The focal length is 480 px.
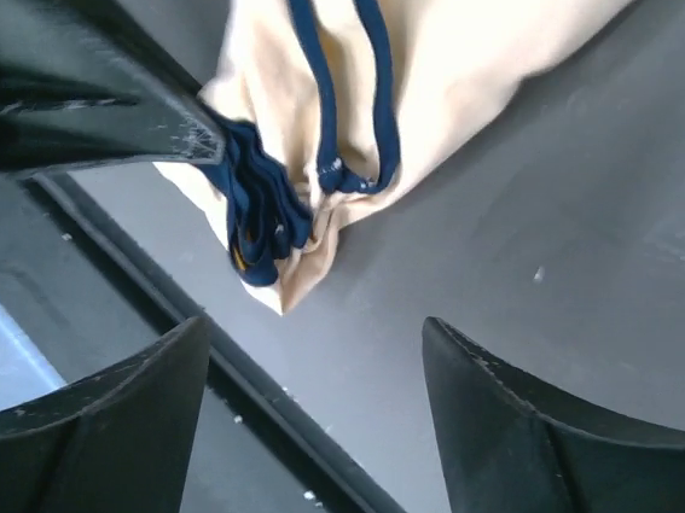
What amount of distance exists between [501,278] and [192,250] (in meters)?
0.144

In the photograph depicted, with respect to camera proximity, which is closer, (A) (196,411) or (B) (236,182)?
(A) (196,411)

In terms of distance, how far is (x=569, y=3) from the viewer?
11.0 cm

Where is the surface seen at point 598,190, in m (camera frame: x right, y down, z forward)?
(0.072, -0.019, 0.135)

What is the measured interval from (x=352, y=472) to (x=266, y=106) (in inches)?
7.03

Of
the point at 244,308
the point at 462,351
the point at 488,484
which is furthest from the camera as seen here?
the point at 244,308

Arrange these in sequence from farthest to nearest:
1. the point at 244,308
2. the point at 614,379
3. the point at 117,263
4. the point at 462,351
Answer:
the point at 117,263, the point at 244,308, the point at 614,379, the point at 462,351

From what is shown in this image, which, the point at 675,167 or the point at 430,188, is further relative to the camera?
the point at 430,188

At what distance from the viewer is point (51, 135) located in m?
0.150

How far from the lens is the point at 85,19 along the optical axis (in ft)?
0.423

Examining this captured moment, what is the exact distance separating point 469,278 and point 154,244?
0.528 feet

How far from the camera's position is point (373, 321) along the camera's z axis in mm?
187

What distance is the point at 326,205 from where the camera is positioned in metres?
0.159

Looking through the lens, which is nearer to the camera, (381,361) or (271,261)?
(271,261)

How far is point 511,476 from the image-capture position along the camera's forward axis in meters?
0.080

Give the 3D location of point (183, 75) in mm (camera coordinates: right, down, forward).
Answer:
(-56, -64, 165)

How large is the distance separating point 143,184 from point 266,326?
0.307ft

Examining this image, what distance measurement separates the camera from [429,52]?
12.7cm

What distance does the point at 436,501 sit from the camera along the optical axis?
0.199 metres

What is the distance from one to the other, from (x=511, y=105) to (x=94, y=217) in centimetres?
24.7

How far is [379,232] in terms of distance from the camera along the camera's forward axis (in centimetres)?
17.3

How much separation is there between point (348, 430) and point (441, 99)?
14.8 cm

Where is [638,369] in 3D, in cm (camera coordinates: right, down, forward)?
(8.9, 3.4, 14.4)
